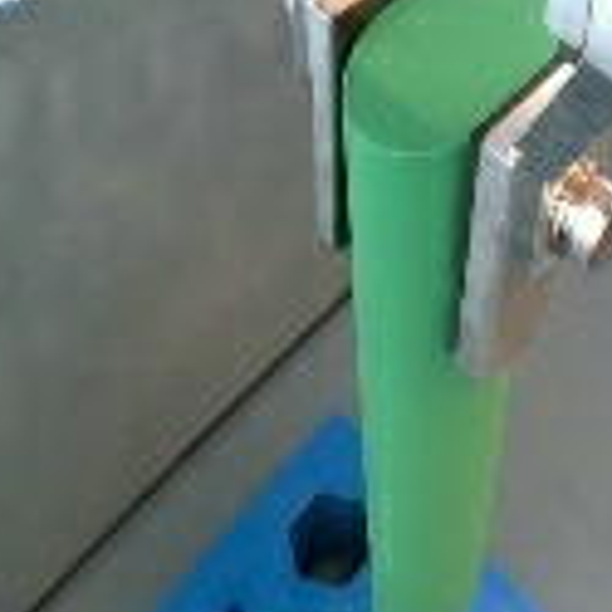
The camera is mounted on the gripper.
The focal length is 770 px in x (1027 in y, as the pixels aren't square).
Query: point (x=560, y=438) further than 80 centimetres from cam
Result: nope
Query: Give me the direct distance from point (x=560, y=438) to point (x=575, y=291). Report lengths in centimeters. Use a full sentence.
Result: The distance from point (x=560, y=438) to point (x=575, y=291) is 9.6 centimetres.
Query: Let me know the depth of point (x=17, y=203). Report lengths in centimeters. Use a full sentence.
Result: The distance between the lens and point (x=17, y=203) is 42.4 centimetres.
